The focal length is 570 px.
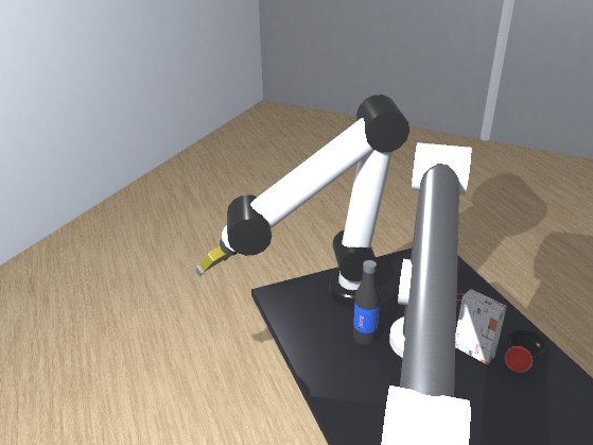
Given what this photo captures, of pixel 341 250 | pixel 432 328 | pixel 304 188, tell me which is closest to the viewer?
pixel 432 328

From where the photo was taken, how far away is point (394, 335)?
142.8 centimetres

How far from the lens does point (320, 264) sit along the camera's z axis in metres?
2.964

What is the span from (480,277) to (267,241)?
70.0 cm

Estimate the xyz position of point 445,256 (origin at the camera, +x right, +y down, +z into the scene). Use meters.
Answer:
(0.269, 0.062, 1.044)

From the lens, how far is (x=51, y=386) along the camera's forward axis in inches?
90.64

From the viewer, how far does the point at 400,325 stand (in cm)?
145.7

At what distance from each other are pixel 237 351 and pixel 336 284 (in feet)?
3.304

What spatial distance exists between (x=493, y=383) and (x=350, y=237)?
1.594 feet

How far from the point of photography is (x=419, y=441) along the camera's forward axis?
2.631ft

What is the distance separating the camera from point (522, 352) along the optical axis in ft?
4.420

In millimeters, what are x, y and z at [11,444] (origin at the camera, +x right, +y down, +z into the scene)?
(-1040, 808, 2074)

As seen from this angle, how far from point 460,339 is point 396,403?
641 millimetres

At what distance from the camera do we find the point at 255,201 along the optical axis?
1.341 m

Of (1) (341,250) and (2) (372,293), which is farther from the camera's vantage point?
(1) (341,250)

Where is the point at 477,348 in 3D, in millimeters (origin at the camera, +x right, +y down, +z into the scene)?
(436, 304, 1389)

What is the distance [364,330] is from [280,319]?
0.777 ft

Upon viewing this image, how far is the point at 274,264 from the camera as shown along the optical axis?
296.8 cm

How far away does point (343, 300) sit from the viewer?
156.8cm

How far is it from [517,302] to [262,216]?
1817 millimetres

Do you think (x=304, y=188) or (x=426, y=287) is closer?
(x=426, y=287)

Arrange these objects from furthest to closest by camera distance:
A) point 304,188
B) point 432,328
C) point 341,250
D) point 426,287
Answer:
point 341,250 > point 304,188 > point 426,287 > point 432,328
